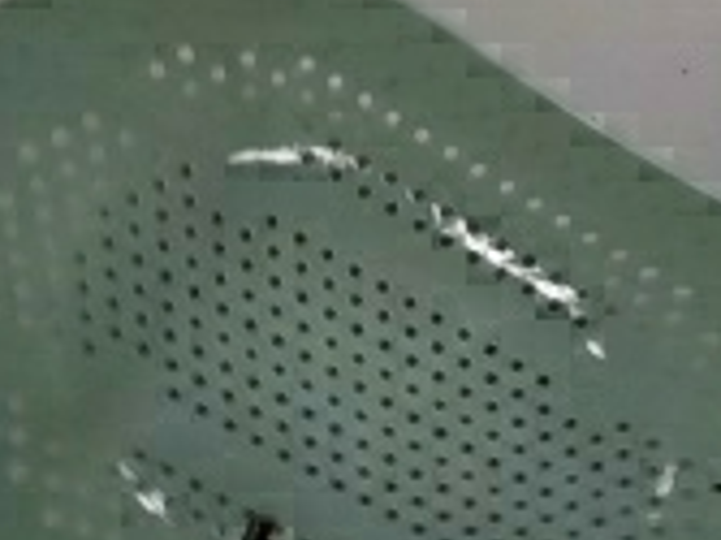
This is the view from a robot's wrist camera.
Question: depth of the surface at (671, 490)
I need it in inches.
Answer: Looks like 12.5 inches.

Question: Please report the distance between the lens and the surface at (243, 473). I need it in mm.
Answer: Its depth is about 318 millimeters.

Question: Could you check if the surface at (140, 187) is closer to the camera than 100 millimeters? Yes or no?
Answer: no

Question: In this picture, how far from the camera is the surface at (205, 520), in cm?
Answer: It's 31.8 centimeters away.

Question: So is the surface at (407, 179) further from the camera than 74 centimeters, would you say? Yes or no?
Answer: no

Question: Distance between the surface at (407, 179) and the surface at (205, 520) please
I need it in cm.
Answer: approx 9.6 centimeters

